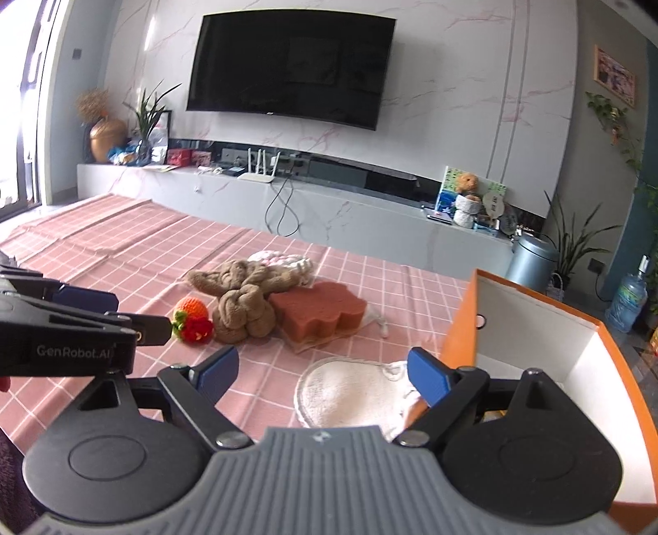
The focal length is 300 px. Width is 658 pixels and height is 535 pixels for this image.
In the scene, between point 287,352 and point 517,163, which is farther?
point 517,163

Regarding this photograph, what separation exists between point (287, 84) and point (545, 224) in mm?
1782

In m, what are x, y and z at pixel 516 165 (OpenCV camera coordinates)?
(1.140, -0.663, 1.487)

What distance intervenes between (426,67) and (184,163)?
1641mm

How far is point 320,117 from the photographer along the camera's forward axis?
1.538 m

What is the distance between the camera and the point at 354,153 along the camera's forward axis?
5.528ft

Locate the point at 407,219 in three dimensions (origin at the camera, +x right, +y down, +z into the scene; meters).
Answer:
(0.428, -0.298, 1.526)

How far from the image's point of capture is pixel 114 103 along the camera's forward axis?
5.820ft

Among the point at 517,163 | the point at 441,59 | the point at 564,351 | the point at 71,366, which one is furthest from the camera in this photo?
the point at 517,163

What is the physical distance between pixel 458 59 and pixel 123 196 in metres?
1.780

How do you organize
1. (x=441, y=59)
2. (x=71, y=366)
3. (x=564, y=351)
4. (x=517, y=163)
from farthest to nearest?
1. (x=517, y=163)
2. (x=441, y=59)
3. (x=564, y=351)
4. (x=71, y=366)

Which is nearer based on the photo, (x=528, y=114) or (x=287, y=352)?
(x=287, y=352)

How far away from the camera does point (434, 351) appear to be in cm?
37.9

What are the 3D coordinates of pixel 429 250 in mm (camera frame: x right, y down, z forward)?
(554, -145, 1566)

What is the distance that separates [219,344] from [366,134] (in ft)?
5.286

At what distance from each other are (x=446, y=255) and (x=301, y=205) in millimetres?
817

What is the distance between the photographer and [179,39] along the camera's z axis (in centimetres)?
150.4

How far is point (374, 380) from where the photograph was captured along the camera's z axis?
0.315 m

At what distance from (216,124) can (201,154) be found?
0.236 metres

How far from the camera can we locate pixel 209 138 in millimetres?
1809

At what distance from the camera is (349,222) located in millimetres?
1597

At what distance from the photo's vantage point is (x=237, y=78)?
1.507m
